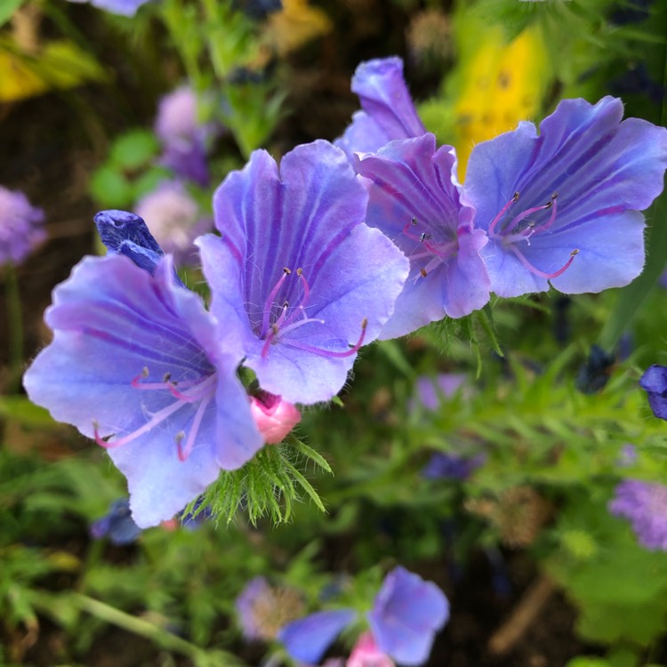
The curved stamen at 329,352 is how far from the camera, in cm? Format: JSON
=> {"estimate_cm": 10.4}
Does the pink stamen filament at 165,412 appear closer to the camera than the green stem at 13,326 in this picture? Format: JSON
=> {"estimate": true}
depth from camera for point 569,235
Report lengths in cm. Format: JSON
=> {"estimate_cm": 11.3}
Depth estimate for point 494,280, please. Report lengths in cm. Format: JSON
=> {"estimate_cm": 10.6}
